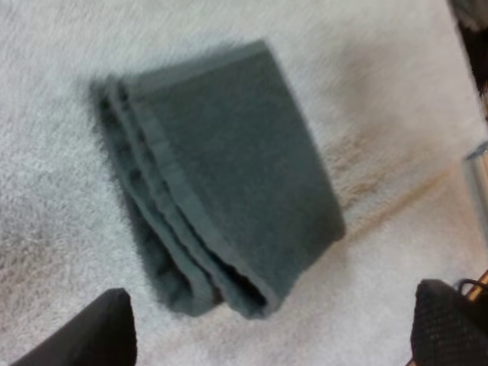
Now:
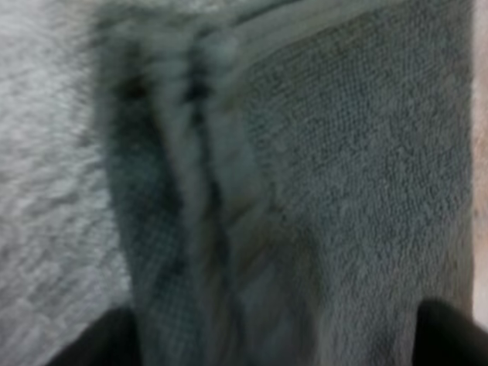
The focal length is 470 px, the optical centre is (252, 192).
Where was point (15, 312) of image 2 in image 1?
[70, 204]
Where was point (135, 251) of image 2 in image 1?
[120, 181]
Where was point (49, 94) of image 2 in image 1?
[77, 117]
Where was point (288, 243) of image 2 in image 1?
[207, 187]
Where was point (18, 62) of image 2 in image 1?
[64, 105]
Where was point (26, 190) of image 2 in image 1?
[71, 153]
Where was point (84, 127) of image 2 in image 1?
[92, 129]
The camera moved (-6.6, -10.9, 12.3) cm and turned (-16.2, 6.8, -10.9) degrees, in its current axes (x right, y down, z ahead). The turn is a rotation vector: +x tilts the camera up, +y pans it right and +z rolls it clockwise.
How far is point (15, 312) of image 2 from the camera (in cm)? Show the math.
Same point in image 1: (70, 204)
Lens distortion: small
Without the rotation = (70, 204) rotated by (16.2, -6.8, 10.9) degrees = (7, 21)
Parallax in y = 21 - 312 = -291 px
Pixels from centre = 21 - 192 = -171 px
Depth = (focal length * move down - pixels from centre * move ahead) / parallax = (470 * (-10.9) - (-171) * 12.3) / (-291) = (-5123 - (-2103.3)) / (-291) = -3019.7 / (-291) = 10.4 cm
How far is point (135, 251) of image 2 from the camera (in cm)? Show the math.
Same point in image 1: (120, 181)
Lens distortion: small
Without the rotation = (120, 181) rotated by (16.2, -6.8, 10.9) degrees = (66, 7)
Parallax in y = 7 - 251 = -244 px
Pixels from centre = 7 - 192 = -185 px
Depth = (focal length * move down - pixels from centre * move ahead) / parallax = (470 * (-10.9) - (-185) * 12.3) / (-244) = (-5123 - (-2275.5)) / (-244) = -2847.5 / (-244) = 11.7 cm
